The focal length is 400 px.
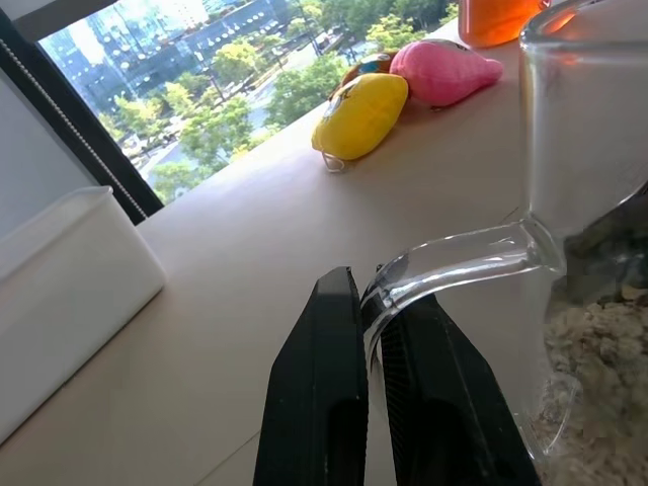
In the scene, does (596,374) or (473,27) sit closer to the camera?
(596,374)

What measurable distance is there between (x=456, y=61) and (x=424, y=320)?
0.335 meters

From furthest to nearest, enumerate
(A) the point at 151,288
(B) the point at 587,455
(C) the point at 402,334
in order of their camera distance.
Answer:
(A) the point at 151,288
(B) the point at 587,455
(C) the point at 402,334

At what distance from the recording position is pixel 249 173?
0.463 metres

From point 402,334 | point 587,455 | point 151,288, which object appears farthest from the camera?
point 151,288

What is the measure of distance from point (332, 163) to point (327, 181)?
2.6 centimetres

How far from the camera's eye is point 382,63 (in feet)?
1.308

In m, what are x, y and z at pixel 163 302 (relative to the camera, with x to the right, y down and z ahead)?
(-0.128, 0.050, 0.317)

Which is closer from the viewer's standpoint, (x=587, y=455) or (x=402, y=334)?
(x=402, y=334)

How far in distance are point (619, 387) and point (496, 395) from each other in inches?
2.60

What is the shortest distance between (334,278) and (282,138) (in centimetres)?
44.6

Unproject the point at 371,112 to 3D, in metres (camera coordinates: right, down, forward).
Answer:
(0.038, -0.108, 0.347)

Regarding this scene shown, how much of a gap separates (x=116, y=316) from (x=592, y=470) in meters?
0.298

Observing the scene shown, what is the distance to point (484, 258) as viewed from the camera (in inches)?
3.27

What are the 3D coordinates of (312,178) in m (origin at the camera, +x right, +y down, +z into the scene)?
(-0.013, -0.055, 0.368)

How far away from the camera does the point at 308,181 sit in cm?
36.9

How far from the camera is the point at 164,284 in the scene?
0.333m

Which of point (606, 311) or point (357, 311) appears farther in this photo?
point (606, 311)

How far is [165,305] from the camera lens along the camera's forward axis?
0.311 metres

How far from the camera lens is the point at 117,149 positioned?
2.125 feet

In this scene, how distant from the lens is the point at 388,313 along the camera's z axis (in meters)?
0.075

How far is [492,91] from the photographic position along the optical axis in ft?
1.130

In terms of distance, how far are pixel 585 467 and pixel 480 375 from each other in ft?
0.209
